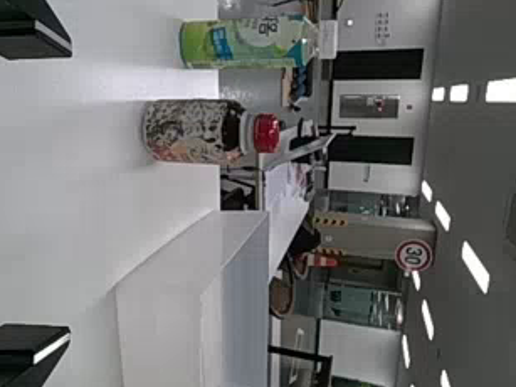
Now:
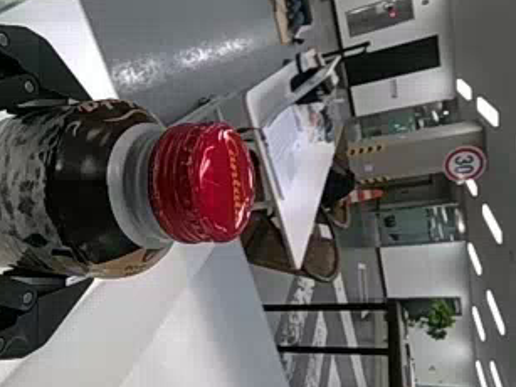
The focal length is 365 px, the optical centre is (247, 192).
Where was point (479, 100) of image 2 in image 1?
[438, 203]
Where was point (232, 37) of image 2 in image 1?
[243, 90]
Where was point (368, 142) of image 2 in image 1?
[334, 215]
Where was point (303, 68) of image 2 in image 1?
[302, 133]
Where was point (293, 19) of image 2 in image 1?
[295, 88]
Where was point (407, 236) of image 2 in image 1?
[348, 314]
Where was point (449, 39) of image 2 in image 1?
[423, 143]
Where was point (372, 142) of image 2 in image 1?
[337, 216]
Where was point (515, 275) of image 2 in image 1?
[438, 373]
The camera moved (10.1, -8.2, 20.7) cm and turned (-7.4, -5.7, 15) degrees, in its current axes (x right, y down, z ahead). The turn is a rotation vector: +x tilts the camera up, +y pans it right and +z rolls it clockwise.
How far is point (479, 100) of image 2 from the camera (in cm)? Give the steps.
In image 1: (438, 203)
Lens distortion: small
Without the rotation = (438, 203) rotated by (7.4, 5.7, -15) degrees = (479, 97)
Shift in y = 97 − 100 = -3 px, too small to triangulate
Estimated depth ≈ 736.4 cm
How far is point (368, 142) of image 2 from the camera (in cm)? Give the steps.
In image 1: (334, 215)
Lens distortion: small
Without the rotation = (334, 215) rotated by (7.4, 5.7, -15) degrees = (370, 139)
Shift in y = 139 − 142 = -3 px, too small to triangulate
Estimated depth ≈ 833.5 cm
